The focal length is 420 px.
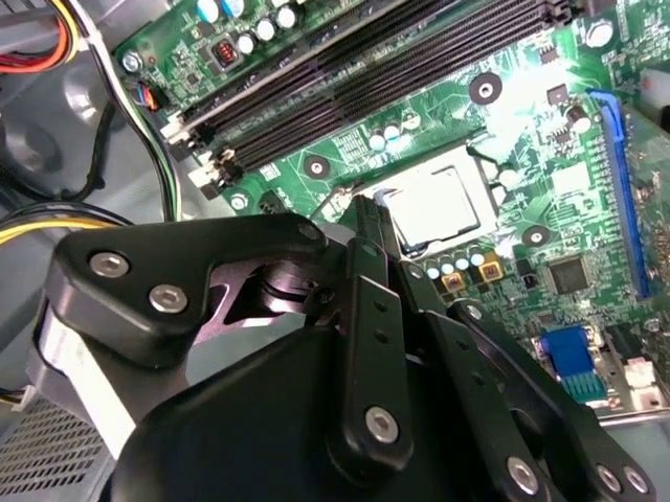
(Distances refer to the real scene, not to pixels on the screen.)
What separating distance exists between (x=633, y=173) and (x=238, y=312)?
148 mm

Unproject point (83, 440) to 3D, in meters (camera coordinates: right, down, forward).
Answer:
(-0.086, 0.066, 0.140)

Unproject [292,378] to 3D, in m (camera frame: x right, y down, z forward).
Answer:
(-0.007, 0.023, 0.074)

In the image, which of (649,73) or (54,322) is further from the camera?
(649,73)

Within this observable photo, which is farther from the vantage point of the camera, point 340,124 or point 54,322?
point 340,124

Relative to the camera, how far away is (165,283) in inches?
3.02

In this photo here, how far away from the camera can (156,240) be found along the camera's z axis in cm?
8.6

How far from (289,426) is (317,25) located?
0.137 meters

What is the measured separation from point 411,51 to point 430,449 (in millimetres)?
130

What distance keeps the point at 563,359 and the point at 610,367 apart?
3.0 centimetres

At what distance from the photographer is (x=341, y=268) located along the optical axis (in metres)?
0.113

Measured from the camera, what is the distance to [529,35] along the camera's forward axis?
0.138 m

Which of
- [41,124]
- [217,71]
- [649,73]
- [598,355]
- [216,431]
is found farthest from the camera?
[598,355]

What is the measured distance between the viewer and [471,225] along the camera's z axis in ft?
0.612

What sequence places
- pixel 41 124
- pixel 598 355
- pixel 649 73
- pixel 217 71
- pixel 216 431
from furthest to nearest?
pixel 598 355, pixel 41 124, pixel 217 71, pixel 649 73, pixel 216 431

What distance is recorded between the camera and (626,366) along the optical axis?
201mm

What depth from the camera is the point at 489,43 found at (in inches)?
5.59

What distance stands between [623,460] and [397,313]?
56mm

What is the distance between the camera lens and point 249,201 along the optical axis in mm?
202

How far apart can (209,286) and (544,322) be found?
197 mm

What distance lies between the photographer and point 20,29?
12.9cm

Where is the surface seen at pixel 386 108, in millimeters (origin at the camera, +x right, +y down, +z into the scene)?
(21, -56, 164)

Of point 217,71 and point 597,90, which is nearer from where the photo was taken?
point 597,90
